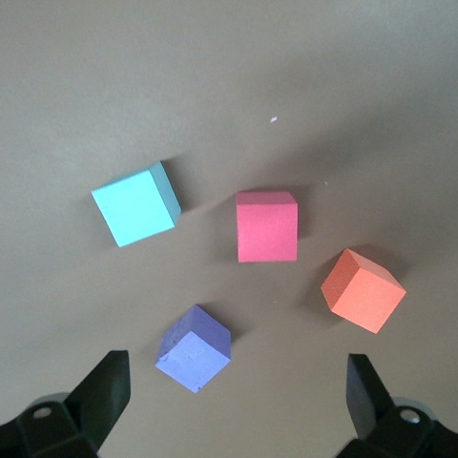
If the image were rotated 180 degrees in its own plane, which side of the light blue block at x=134, y=203 would the orange block at x=363, y=290 be on, right or left?
Answer:
left
To crop the light blue block at x=134, y=203 out of the photo while keeping the purple block at x=194, y=348, which edge should you trim from: top or bottom?
Answer:
top
Suppose the picture is reflected across a vertical line. Would the light blue block at x=134, y=203 then sit to the left or right of the orange block at x=363, y=290?
Answer:
right
Would the light blue block at x=134, y=203 have a smaller row number than the purple block at x=194, y=348 in an image array where row 0 is the top?
Answer:
yes
